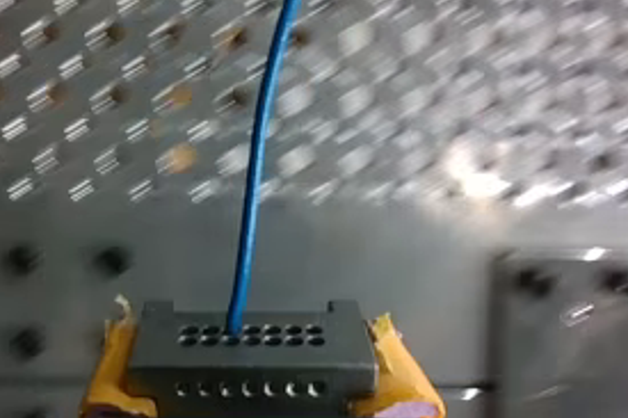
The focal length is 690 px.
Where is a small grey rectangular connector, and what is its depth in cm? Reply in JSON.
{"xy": [286, 371], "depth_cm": 11.3}
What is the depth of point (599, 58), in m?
0.221
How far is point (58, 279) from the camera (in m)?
0.232
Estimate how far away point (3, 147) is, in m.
0.224
